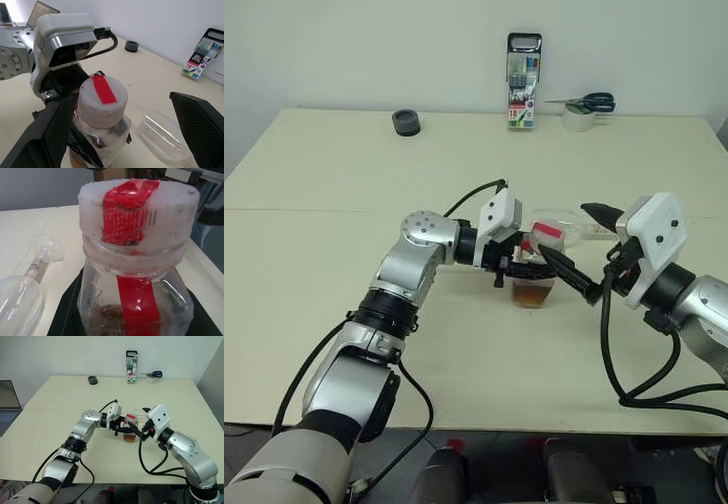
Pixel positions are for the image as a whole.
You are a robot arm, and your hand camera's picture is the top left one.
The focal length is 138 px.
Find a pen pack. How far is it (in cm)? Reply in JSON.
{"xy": [201, 52], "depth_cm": 53.3}
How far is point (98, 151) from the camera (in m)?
0.114
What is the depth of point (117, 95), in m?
0.108
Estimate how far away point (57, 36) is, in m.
0.102
